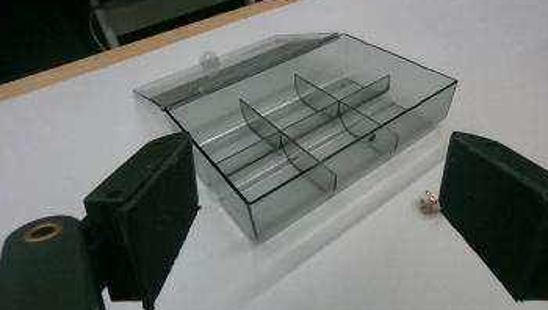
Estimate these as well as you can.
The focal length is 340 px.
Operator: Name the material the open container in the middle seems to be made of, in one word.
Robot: Plastic
Operator: Farther one, the surface at (412, 160) or the surface at (540, 80)?
Robot: the surface at (540, 80)
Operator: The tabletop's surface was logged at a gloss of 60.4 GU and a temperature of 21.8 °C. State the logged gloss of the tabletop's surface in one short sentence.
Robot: The tabletop's logged gloss is 60.4 GU.
Operator: Which is further off, the compartment box located at (315, 136) or the surface at (158, 119)?
Robot: the surface at (158, 119)
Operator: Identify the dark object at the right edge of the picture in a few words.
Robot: A black gripper finger
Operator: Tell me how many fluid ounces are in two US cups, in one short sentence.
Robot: Two US cups hold 16 US fluid ounces.
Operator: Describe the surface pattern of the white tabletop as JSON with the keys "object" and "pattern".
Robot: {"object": "tabletop", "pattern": "plain"}
Operator: Tell me if the desk located at (354, 291) is nearer to the camera than 0.13 meters.
Robot: no
